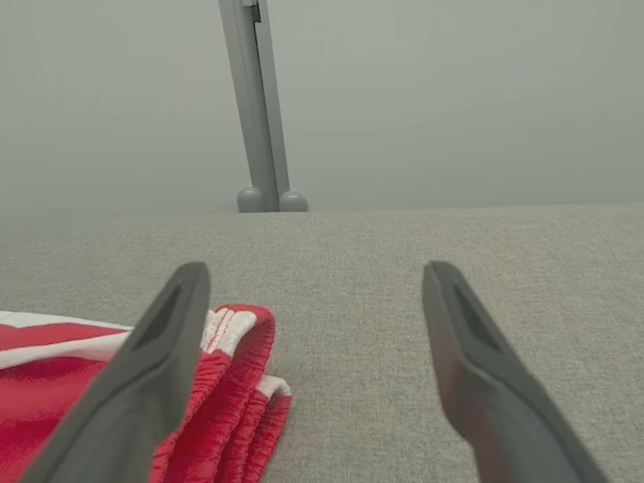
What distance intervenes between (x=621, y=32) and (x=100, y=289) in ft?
1.979

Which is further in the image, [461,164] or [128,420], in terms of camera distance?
[461,164]

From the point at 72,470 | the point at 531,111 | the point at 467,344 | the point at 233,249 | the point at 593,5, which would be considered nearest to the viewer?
the point at 72,470

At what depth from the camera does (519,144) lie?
676mm

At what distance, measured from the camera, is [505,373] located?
0.261 ft

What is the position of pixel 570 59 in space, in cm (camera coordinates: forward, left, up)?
(61.3, -28.8, 21.2)

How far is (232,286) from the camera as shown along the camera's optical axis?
13.21 inches

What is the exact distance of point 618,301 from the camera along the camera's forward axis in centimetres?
30.2

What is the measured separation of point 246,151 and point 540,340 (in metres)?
0.549

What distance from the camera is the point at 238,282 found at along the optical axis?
34.0 centimetres

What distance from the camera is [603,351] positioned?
0.267 metres

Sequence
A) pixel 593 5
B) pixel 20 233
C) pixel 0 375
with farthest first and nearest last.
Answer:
1. pixel 593 5
2. pixel 20 233
3. pixel 0 375

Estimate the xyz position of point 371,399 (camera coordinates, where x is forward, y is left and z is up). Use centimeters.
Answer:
(24.7, -2.2, -7.3)

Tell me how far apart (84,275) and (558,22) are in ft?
1.838

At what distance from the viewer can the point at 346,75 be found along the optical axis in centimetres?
65.4

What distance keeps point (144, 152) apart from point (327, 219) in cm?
43.9

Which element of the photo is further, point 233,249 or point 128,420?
point 233,249

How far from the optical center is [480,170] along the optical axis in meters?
0.701

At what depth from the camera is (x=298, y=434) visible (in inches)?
9.17

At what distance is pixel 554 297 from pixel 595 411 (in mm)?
84

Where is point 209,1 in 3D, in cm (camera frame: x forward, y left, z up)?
(63.8, 14.0, 29.7)

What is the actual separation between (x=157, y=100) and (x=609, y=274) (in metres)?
0.598

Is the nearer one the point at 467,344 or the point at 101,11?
the point at 467,344
